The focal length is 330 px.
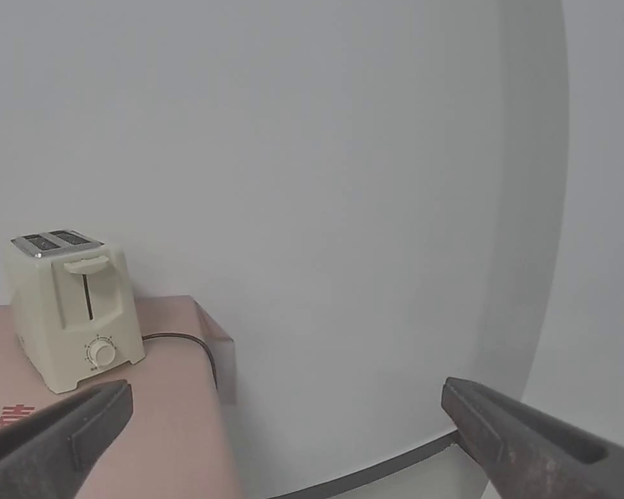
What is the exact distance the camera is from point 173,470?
0.604 ft

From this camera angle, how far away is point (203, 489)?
0.174 meters

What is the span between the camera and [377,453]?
0.766 m

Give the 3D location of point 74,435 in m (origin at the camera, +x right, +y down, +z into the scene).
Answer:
(-0.056, 0.046, 0.064)

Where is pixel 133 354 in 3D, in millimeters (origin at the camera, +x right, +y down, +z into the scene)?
(-179, 110, 308)

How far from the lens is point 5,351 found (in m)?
0.275

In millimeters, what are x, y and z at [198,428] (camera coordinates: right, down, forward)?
(-83, 136, 227)

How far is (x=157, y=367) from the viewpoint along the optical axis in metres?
0.302

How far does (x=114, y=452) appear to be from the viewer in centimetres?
18.9

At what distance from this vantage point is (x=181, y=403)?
0.836ft

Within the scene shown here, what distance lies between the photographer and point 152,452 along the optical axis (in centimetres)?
19.6

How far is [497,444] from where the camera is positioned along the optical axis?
7.4cm
